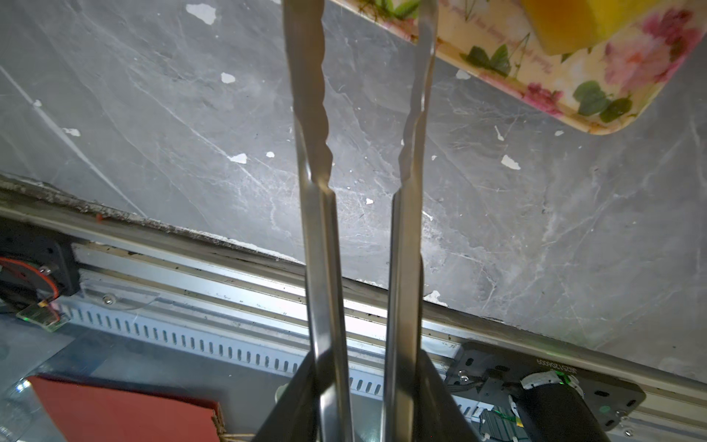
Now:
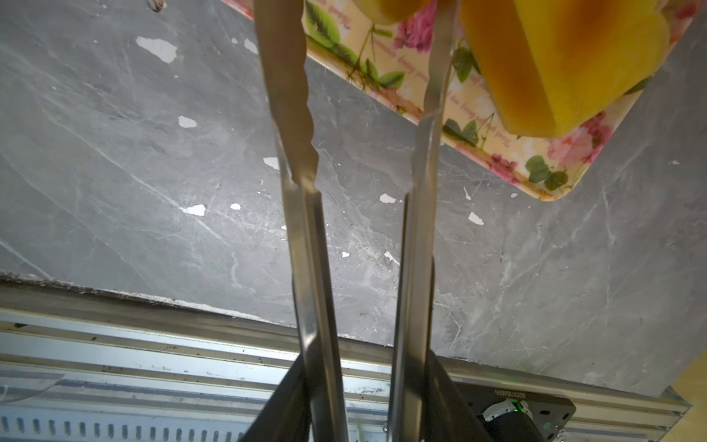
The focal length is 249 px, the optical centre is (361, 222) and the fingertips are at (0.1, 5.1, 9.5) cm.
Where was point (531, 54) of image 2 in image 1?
out of view
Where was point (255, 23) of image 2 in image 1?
out of view
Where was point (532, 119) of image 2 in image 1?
[571, 28]
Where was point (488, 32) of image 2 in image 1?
out of view
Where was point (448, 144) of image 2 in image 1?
[470, 74]
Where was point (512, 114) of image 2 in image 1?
[550, 28]
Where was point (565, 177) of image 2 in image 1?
[628, 104]
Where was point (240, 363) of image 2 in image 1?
[283, 299]
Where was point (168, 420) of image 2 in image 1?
[230, 340]
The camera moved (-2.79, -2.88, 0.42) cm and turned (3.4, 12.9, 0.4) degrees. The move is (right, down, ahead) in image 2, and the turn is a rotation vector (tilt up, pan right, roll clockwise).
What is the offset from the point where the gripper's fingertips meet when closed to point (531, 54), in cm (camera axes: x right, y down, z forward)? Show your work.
Same point in image 1: out of view, so can't triangulate
Depth ≈ 12.5 cm
Right of the camera ≈ 8.5 cm
Down from the camera ≈ -7.9 cm
Offset = (right, down, depth) − fingertips = (8.5, -7.9, 12.5) − (0.1, 5.1, 9.5) = (8.4, -13.0, 3.0) cm
Between the fingers? no
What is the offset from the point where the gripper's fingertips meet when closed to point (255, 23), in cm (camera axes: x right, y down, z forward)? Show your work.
Same point in image 1: out of view, so can't triangulate
Depth ≈ 14.3 cm
Right of the camera ≈ -6.1 cm
Down from the camera ≈ -10.7 cm
Offset = (right, down, depth) − fingertips = (-6.1, -10.7, 14.3) − (0.1, 5.1, 9.5) = (-6.2, -15.8, 4.8) cm
Between the fingers? no
